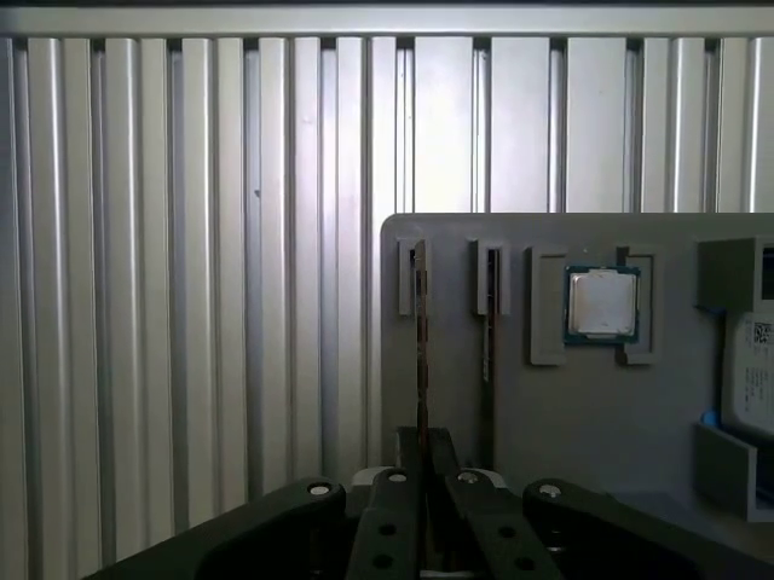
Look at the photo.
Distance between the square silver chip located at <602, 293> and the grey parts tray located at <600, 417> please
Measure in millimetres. Roughly 66 mm in a straight line.
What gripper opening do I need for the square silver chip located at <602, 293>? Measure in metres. About 0.034 m.
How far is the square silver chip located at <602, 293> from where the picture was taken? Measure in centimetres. I'd estimate 22.8 cm.
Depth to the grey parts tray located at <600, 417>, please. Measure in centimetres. 24.3 cm or so.
